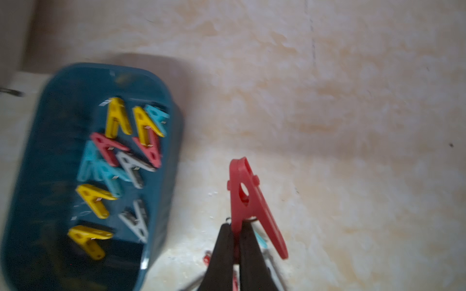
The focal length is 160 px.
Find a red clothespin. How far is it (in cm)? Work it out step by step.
Pixel: (105, 143)
Edges: (102, 156), (111, 139)
Apparent size = √((111 − 102)² + (156 − 139)²) = 19 px
True size ≈ 2.6 cm
Depth = focal length × true size / apparent size = 160 × 2.6 / 19 = 21.9 cm
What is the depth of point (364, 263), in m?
0.206
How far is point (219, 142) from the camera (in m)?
0.238
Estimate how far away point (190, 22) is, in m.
0.267
